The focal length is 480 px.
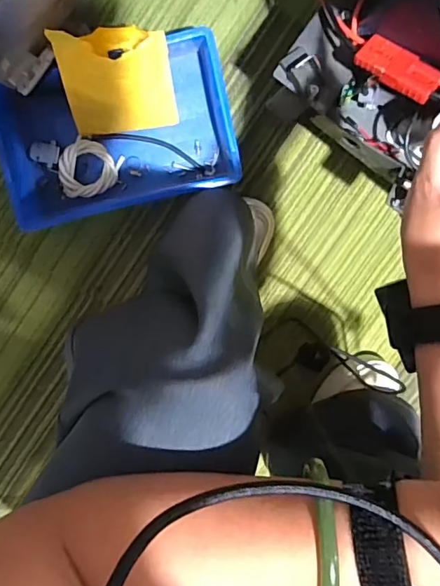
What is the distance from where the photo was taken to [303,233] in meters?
0.740

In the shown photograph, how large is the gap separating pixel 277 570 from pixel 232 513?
3.0 centimetres

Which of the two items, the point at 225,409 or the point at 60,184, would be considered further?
the point at 60,184

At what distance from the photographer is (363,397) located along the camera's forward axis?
0.768 meters

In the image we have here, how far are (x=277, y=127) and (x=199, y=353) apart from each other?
19.77 inches

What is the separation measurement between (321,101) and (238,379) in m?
0.368

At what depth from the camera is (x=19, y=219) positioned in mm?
613

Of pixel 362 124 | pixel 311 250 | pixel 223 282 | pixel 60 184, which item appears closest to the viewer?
pixel 223 282

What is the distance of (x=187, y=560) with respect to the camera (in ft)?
0.737

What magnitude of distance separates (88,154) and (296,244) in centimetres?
34.2

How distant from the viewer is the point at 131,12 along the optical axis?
0.629 m

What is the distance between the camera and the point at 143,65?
1.752ft

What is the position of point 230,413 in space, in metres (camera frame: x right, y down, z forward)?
(0.005, 0.064, 0.272)

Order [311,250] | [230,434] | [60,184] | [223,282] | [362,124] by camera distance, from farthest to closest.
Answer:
[311,250] > [60,184] > [362,124] > [223,282] > [230,434]

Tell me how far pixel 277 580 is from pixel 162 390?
10.1cm

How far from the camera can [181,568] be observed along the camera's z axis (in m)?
0.224

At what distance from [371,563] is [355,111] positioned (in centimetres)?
50.2

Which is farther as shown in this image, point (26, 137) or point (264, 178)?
point (264, 178)

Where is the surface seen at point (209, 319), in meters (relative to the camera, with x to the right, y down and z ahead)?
(-0.007, 0.015, 0.304)

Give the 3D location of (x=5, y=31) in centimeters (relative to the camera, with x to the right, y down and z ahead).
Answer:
(-21.6, -26.3, 44.8)

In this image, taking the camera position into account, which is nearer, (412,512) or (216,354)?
(412,512)

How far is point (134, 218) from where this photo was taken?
0.708m

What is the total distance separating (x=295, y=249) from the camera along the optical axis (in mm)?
744
